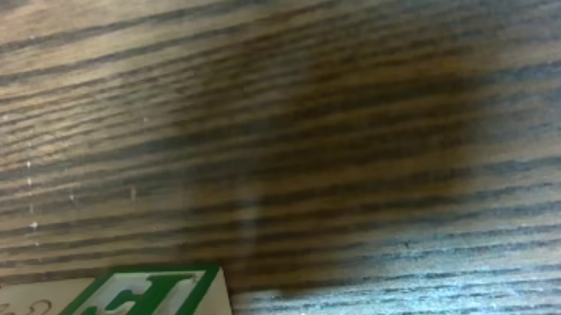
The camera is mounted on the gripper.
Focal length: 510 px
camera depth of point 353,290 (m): 0.106
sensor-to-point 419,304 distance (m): 0.104
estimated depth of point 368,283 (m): 0.105
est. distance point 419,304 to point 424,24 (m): 0.055
